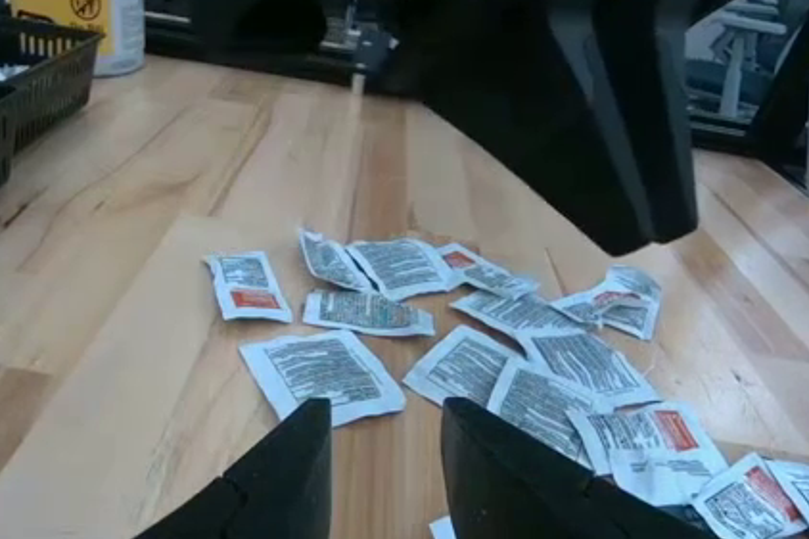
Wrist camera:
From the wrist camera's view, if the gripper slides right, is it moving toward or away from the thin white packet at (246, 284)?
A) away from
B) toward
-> A) away from
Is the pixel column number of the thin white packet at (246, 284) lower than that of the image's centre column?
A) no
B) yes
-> B) yes
